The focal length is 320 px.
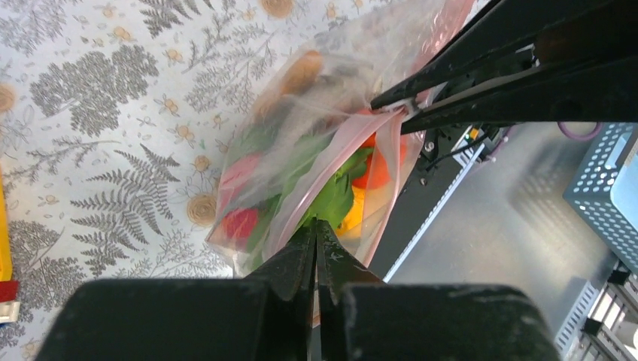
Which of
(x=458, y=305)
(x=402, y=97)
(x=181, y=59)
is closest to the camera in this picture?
(x=458, y=305)

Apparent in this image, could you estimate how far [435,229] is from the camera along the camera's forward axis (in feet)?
1.628

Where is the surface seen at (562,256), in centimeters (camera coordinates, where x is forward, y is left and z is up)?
(57.6, -43.6, -13.0)

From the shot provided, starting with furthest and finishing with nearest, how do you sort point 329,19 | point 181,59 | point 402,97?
point 329,19 > point 181,59 > point 402,97

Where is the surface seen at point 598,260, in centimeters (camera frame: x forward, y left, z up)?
(60.5, -52.6, -14.5)

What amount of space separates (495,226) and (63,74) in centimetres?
63.1

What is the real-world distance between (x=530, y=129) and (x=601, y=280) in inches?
12.83

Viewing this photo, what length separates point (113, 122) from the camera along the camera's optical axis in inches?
14.52

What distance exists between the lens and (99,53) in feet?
1.202

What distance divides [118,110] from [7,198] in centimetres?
14.3

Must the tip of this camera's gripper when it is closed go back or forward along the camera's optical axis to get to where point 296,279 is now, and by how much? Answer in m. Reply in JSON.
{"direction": "back", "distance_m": 0.071}

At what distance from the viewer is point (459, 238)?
509 mm

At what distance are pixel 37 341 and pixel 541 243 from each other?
0.726 m

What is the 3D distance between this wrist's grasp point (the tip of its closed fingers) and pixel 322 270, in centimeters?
6.2

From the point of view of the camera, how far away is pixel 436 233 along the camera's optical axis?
1.627ft

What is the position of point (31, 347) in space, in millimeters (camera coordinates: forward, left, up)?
(341, 308, -174)

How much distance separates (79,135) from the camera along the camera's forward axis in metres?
0.358

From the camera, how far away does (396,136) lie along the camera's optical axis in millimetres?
148

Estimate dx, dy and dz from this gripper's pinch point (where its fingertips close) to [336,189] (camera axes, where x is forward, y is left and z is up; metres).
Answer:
(0.006, -0.010, 0.016)

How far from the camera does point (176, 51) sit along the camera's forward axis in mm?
391

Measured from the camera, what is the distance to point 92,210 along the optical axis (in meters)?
0.361

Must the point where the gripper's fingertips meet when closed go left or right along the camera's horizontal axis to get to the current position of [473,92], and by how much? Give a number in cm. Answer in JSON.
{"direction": "right", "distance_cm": 6.2}

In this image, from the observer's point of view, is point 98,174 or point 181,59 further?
point 181,59

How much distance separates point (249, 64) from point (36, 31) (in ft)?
0.747

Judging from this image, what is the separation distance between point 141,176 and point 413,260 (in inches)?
15.12

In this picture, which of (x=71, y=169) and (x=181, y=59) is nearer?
(x=71, y=169)
